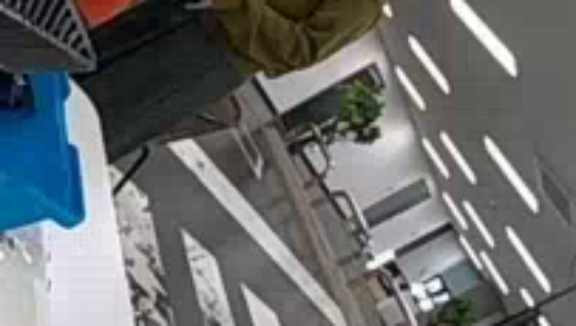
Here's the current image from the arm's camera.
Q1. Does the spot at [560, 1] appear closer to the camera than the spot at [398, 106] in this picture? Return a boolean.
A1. true

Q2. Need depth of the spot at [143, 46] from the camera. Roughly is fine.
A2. 1.6 meters

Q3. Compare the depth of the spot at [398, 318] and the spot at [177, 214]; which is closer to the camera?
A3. the spot at [177, 214]

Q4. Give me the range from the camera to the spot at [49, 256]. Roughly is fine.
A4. 0.6 meters

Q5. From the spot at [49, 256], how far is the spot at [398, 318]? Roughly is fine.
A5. 7.7 meters

